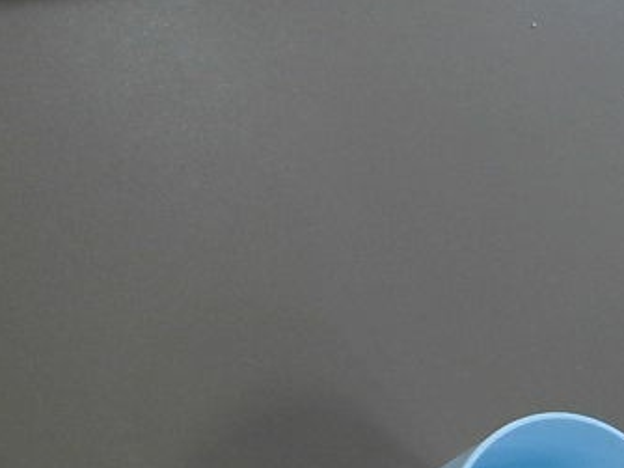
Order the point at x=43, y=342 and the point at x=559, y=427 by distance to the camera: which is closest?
the point at x=559, y=427

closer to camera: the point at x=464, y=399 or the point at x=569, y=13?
the point at x=464, y=399

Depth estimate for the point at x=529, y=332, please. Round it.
13 in

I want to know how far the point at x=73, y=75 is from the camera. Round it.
12 in

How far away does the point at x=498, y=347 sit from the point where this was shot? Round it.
13 in

